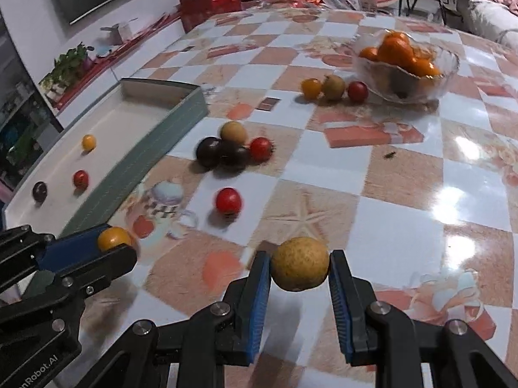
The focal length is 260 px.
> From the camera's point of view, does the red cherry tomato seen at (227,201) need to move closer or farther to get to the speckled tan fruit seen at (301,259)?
closer
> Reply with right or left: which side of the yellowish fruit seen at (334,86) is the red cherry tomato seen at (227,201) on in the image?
left
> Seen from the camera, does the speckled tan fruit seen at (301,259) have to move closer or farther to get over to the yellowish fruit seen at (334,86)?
farther
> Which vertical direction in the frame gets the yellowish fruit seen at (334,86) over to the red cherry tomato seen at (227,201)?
down
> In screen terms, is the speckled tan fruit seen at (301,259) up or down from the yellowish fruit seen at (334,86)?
down
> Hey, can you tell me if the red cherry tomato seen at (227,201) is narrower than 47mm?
yes
